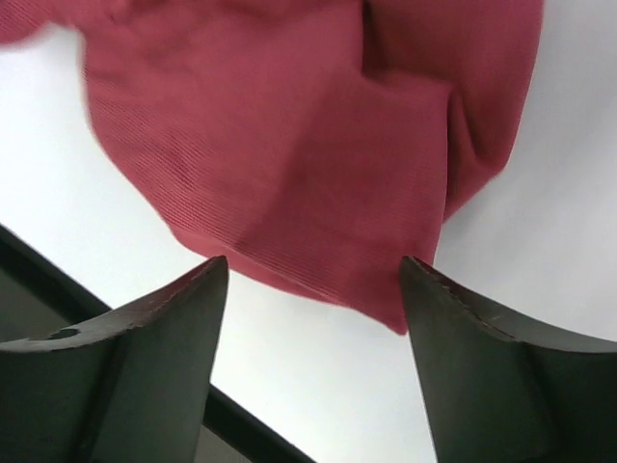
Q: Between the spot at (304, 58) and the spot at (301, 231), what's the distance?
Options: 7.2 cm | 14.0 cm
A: 7.2 cm
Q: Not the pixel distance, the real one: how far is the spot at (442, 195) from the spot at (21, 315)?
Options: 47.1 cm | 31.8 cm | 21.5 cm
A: 31.8 cm
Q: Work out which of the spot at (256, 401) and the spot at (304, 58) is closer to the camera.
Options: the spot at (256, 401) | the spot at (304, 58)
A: the spot at (304, 58)
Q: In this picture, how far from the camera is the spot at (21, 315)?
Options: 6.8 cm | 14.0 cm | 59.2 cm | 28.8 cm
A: 28.8 cm
